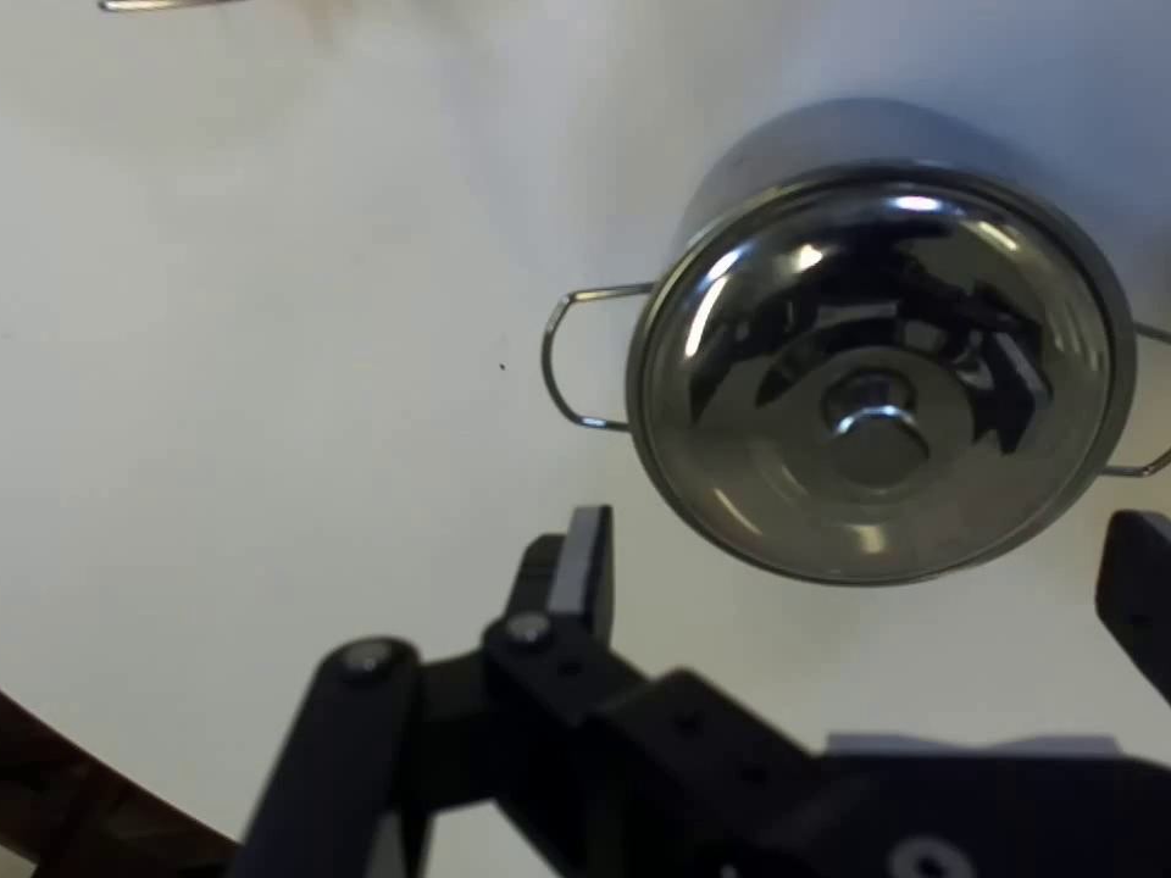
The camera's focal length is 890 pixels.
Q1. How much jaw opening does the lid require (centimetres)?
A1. 9.2 cm

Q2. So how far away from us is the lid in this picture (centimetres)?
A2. 17.6 cm

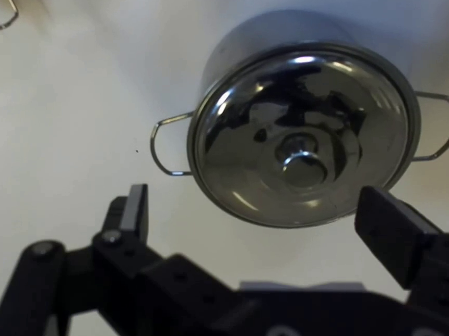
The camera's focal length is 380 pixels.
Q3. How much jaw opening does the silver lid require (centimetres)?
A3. 9.3 cm

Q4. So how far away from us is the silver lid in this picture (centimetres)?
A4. 16.7 cm

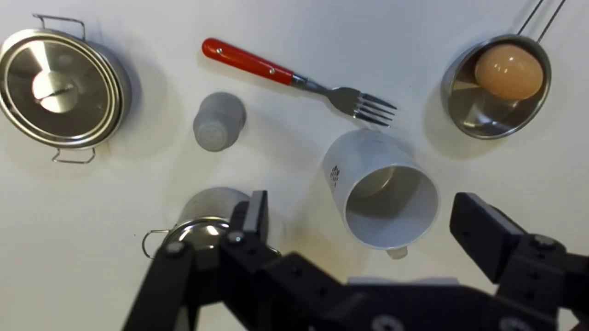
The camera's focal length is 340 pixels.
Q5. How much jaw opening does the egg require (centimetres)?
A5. 5.9 cm

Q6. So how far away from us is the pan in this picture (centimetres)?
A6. 33.5 cm

